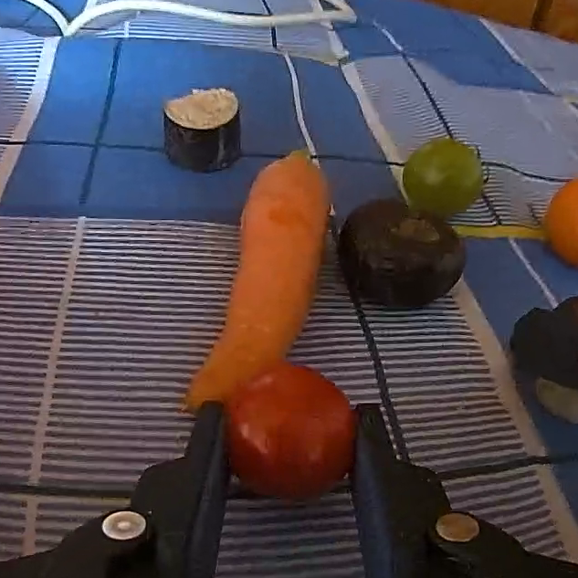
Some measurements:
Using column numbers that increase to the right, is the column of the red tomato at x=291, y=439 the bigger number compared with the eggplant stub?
Yes

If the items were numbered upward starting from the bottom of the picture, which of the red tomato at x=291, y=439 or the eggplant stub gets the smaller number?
The red tomato

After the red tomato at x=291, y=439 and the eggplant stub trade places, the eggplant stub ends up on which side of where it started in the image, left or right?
Right

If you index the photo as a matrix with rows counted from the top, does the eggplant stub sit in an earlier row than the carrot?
Yes

